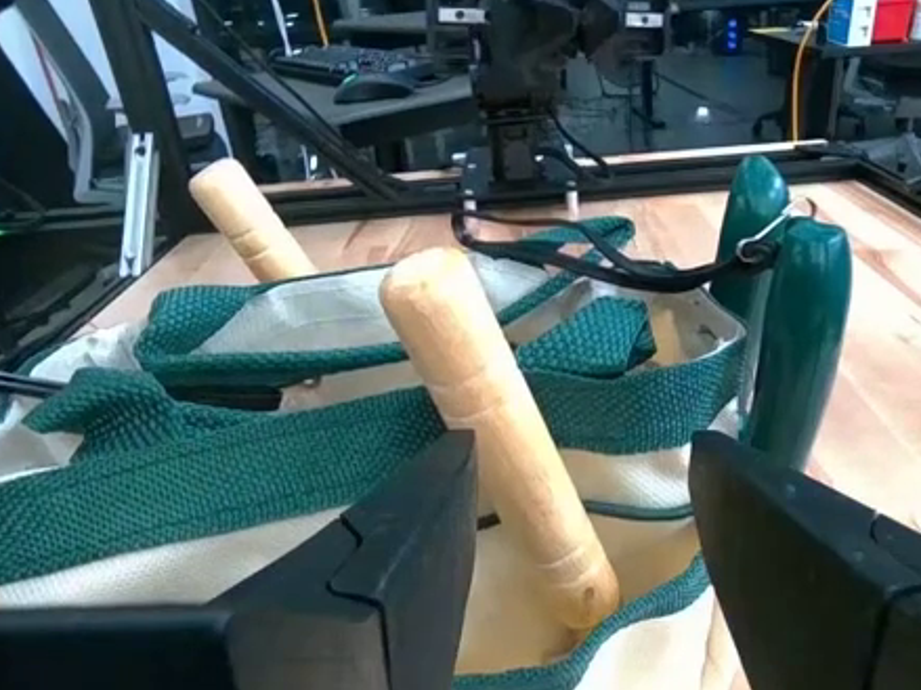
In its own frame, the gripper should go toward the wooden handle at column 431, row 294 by 26 millimetres to the left and 25 millimetres up.
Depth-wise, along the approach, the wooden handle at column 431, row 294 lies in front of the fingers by 5 millimetres.
